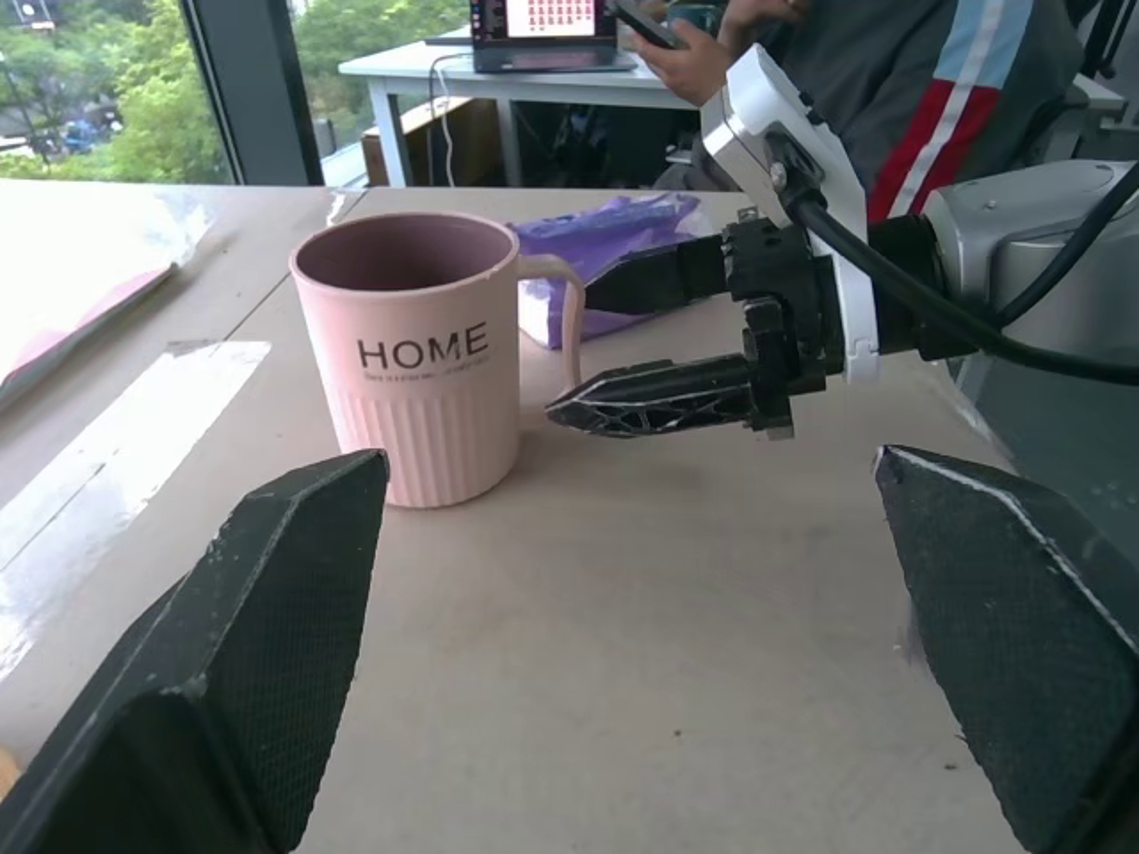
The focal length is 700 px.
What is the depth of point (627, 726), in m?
0.220
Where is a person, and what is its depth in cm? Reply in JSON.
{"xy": [890, 89], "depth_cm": 81.2}
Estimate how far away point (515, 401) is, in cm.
29.5
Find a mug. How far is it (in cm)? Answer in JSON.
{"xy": [428, 365], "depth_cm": 25.0}
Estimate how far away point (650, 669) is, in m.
0.236
